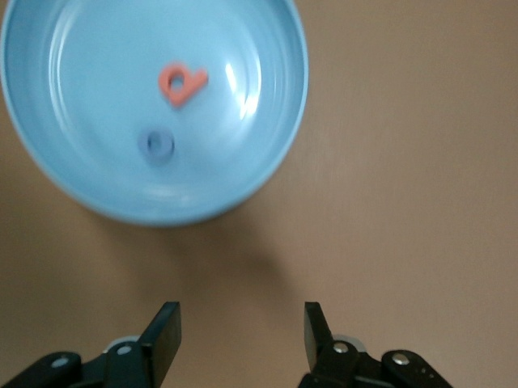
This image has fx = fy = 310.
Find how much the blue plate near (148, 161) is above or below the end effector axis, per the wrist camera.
0.083 metres up
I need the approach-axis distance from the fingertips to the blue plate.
0.070 metres
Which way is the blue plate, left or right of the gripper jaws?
left
